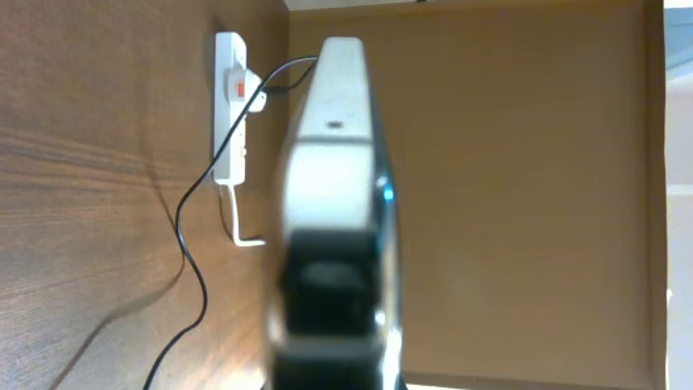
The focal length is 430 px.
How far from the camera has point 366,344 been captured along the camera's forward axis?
0.205 ft

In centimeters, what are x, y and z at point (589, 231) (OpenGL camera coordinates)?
(49.6, -7.4, -87.0)

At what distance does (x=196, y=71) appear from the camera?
0.521 meters

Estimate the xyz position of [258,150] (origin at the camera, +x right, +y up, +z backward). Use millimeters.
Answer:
(-153, 77, -748)

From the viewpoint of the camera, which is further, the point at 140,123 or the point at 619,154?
the point at 619,154

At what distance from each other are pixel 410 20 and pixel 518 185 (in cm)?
42.0

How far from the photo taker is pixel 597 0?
0.873 m

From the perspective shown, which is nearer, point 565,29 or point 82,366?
point 82,366

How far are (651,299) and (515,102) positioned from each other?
18.93 inches

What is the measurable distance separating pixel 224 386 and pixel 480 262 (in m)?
0.559

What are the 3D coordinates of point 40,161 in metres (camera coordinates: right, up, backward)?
(-0.210, 0.023, -0.291)

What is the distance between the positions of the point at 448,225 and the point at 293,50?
1.697 ft

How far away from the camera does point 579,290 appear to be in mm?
873

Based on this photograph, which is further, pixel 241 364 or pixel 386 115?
pixel 386 115

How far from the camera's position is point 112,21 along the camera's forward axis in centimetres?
36.7

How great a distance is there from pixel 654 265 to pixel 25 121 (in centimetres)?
101.5

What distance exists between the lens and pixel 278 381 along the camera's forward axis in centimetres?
6.3

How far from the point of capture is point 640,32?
862 millimetres

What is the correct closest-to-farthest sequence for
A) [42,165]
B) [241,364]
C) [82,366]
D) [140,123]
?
[42,165]
[82,366]
[140,123]
[241,364]

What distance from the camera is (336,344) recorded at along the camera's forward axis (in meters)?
0.062

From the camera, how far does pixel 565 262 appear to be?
0.877 meters

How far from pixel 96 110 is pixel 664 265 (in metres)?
0.975

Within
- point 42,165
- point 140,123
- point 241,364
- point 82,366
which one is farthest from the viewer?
point 241,364
